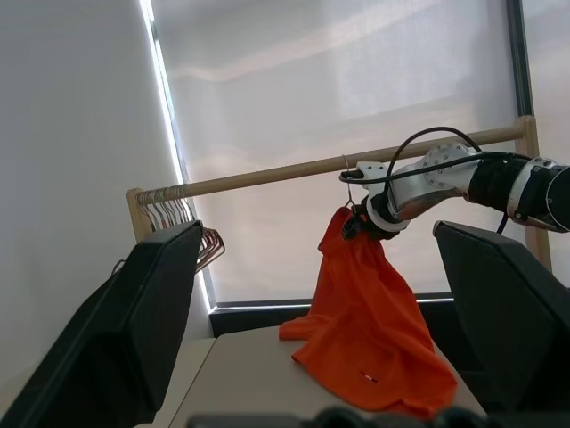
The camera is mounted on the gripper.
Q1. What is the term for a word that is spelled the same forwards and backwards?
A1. A palindrome.

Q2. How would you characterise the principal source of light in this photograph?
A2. The scene appears to be lit mainly by daylight diffused through the pale blinds in the background.

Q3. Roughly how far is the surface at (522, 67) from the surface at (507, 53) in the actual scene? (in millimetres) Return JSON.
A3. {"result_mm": 74}

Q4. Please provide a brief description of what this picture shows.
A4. A robotic arm is holding a piece of orange fabric near a wooden rail with several hangers on it, in front of windows covered by pale blinds.

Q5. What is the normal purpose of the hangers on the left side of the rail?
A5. They are normally used for hanging up clothes.

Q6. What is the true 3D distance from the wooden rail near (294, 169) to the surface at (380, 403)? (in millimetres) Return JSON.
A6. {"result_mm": 444}

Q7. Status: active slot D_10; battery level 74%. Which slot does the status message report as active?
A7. The status message reports that slot D_10 is active.

